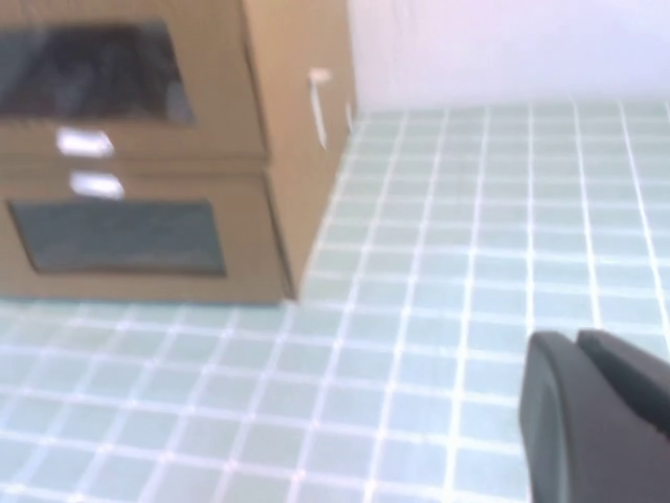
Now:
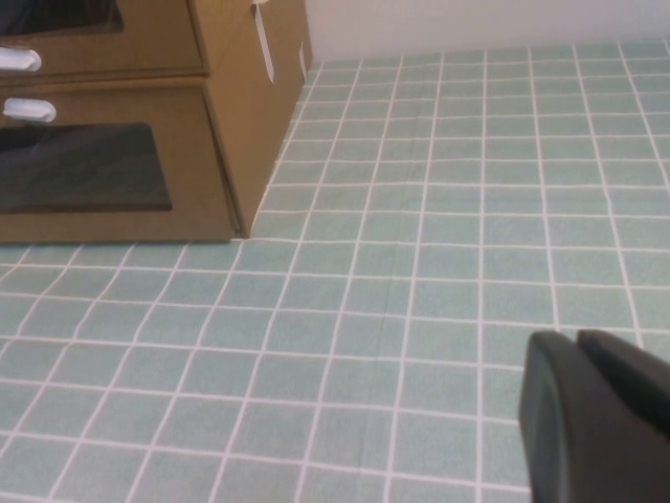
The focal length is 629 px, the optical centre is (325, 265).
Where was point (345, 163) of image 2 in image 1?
[392, 225]
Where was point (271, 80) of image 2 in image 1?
[323, 145]
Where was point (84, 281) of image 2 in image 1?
[140, 342]
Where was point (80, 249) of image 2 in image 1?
[136, 308]
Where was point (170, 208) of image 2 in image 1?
[225, 274]
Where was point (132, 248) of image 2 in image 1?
[183, 308]
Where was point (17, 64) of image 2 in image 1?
[89, 148]
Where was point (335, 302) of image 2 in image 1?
[384, 377]
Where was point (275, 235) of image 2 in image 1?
[324, 300]
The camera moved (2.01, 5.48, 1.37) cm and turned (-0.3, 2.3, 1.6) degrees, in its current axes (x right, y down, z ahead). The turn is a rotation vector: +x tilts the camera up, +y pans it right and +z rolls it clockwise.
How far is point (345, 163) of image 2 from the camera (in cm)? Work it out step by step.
Match in image 1: (392, 225)
Lens distortion: small
Without the rotation = (392, 225) rotated by (0.3, -2.3, -1.6) degrees = (365, 220)
Parallax in y = 220 - 163 = 57 px
Pixels from centre = 220 - 265 = -45 px
Depth = (focal length * move down - pixels from centre * move ahead) / parallax = (629 * 5.48 - (-45) * 1.37) / 57 = (3446.92 - (-61.65)) / 57 = 3508.57 / 57 = 61.6 cm
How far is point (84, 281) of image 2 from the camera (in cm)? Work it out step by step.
Match in image 1: (140, 342)
Lens distortion: small
Without the rotation = (140, 342) rotated by (0.3, -2.3, -1.6) degrees = (115, 345)
Parallax in y = 345 - 281 = 64 px
Pixels from centre = 345 - 265 = 80 px
Depth = (focal length * move down - pixels from centre * move ahead) / parallax = (629 * 5.48 - 80 * 1.37) / 64 = (3446.92 - 109.6) / 64 = 3337.32 / 64 = 52.1 cm
